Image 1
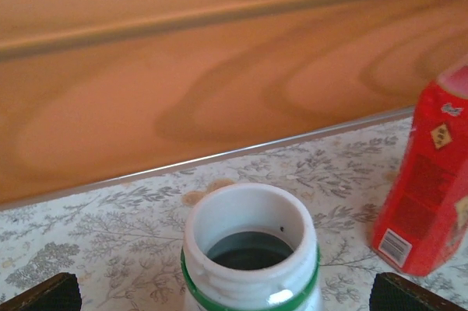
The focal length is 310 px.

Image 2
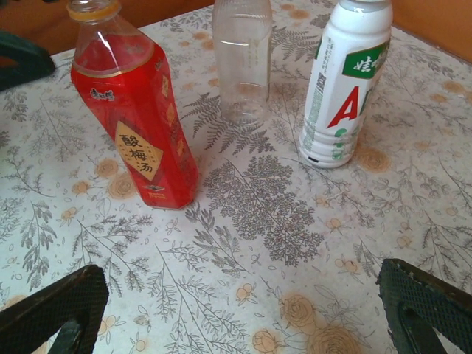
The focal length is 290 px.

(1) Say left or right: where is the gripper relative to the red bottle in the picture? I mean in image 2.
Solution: Right
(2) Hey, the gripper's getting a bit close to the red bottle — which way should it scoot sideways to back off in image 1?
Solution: Left
